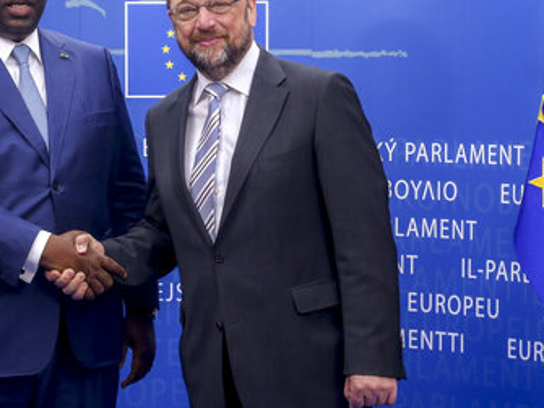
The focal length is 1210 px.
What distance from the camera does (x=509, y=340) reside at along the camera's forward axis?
157 inches

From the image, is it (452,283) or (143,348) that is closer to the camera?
(143,348)

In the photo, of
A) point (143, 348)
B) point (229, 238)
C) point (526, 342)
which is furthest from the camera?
point (526, 342)

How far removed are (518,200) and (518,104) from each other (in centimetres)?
30

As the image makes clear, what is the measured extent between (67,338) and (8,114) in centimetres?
56

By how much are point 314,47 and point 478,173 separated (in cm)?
70

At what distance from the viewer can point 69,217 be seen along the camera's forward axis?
2.94 meters

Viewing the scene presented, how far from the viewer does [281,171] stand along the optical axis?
2.68 m

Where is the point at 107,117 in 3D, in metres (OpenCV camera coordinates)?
(-0.42, -0.22, 3.09)

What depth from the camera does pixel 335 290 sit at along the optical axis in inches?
107

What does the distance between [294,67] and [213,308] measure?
578mm

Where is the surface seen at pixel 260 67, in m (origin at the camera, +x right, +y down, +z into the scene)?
(-0.03, -0.31, 2.77)

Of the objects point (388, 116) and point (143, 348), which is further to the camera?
point (388, 116)

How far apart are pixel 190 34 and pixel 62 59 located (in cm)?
45

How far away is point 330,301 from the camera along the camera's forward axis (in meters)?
2.70

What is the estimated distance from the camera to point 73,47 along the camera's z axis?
3.11m

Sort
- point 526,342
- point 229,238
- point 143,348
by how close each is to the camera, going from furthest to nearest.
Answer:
point 526,342
point 143,348
point 229,238

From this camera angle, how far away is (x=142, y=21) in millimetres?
4164

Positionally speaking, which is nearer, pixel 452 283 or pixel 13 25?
pixel 13 25

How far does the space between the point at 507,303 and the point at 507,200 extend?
0.33m

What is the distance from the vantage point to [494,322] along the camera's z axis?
401cm

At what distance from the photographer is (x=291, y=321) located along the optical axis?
269 centimetres

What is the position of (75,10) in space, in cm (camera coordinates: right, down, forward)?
(-68, -67, 416)
